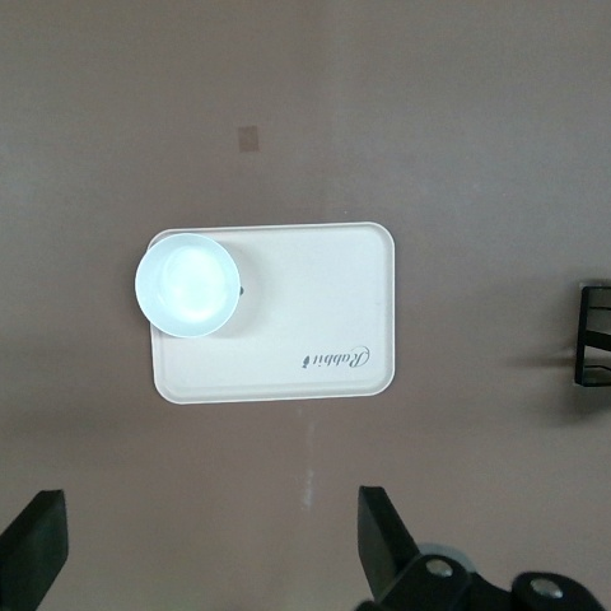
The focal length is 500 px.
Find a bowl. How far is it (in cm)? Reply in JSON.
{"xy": [187, 284], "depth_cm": 59.7}
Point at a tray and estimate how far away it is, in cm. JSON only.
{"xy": [331, 320], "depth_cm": 62.3}
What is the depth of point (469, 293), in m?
0.62
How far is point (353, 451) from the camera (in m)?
0.65
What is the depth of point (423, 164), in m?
0.60
